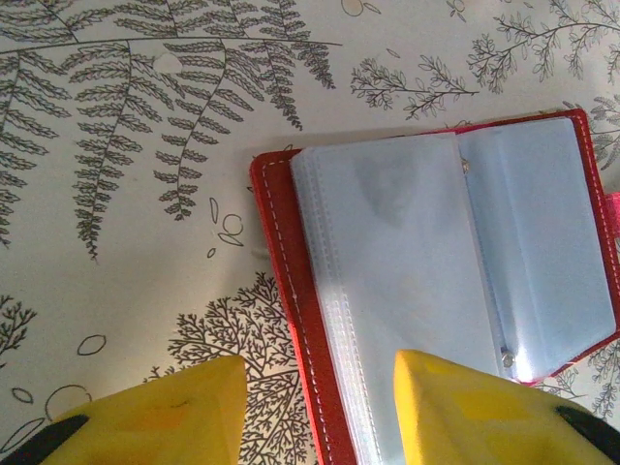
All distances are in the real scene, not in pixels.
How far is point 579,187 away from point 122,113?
0.175 meters

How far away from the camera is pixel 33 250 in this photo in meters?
0.086

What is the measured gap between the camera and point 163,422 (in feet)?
0.242

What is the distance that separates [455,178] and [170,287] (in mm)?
94

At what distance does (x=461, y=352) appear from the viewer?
12.0 cm

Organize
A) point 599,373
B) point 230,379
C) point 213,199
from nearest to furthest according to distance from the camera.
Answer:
point 230,379, point 213,199, point 599,373

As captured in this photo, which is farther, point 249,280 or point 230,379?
point 249,280

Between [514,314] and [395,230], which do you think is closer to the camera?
[395,230]

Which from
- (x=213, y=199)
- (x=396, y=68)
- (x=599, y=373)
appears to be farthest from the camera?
(x=599, y=373)

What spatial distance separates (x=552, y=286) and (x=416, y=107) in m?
0.088

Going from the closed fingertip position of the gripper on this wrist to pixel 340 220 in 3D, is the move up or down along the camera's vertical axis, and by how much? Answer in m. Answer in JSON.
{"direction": "up", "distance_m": 0.038}

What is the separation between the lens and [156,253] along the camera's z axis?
9.7 centimetres

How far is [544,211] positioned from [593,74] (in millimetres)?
94

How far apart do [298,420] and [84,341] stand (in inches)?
2.42

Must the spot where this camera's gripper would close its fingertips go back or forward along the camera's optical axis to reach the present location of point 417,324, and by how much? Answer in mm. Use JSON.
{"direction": "forward", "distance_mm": 19}

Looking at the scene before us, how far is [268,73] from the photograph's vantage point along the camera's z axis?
11.4cm

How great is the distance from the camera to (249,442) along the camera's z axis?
0.103 meters

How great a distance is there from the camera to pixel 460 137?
139 mm

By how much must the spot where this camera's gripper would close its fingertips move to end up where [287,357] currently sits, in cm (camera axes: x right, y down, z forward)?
(-0.9, 0.2, 1.6)

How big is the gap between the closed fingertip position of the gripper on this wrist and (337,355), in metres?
0.012

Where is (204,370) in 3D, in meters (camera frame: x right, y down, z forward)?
(-0.024, 0.030, 0.082)

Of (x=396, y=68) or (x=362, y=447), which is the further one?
(x=396, y=68)

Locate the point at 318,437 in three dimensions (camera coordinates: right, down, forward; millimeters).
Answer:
(1, 57, 105)

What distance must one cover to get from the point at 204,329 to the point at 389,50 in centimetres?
11.2

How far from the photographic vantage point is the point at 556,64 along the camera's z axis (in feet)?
0.573

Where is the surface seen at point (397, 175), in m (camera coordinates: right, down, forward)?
(0.025, -0.017, 0.114)

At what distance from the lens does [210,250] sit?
103 millimetres
